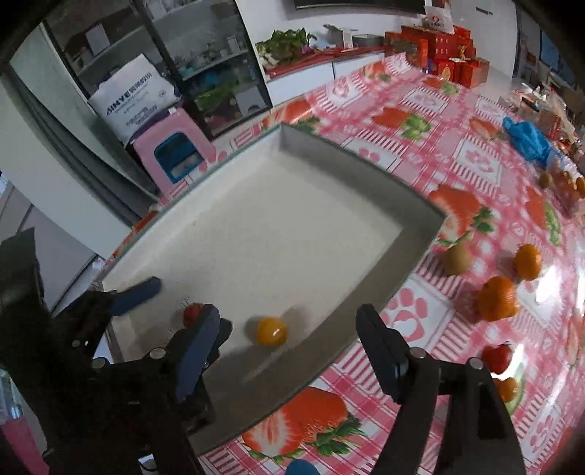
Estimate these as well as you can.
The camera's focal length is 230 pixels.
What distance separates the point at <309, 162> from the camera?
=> approx. 24.1 centimeters
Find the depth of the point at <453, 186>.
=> approx. 19.3 centimeters
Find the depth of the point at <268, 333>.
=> approx. 15.4 centimeters
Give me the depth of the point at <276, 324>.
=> approx. 15.8 centimeters
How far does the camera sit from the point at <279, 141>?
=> approx. 25.5 centimeters
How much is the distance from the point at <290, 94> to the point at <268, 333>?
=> approx. 158.8 centimeters
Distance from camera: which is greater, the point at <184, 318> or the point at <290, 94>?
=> the point at <290, 94>
